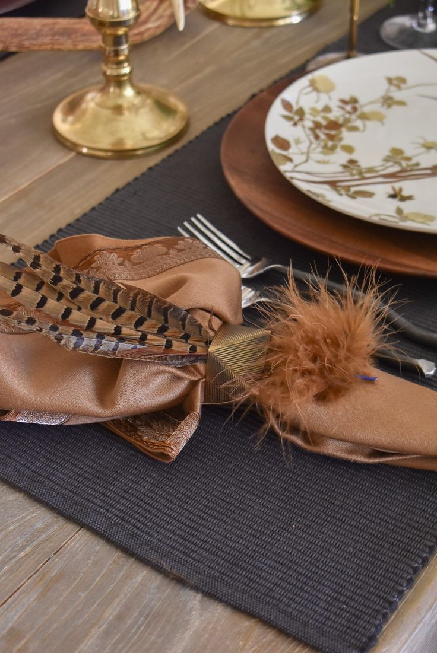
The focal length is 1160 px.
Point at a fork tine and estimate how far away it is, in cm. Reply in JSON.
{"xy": [218, 241], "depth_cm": 68.8}
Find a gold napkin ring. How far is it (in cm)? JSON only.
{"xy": [233, 360], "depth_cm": 55.5}
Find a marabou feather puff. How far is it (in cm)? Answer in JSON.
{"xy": [313, 350], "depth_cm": 54.6}
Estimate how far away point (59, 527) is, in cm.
53.4
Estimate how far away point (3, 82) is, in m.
0.891
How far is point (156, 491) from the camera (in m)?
0.541
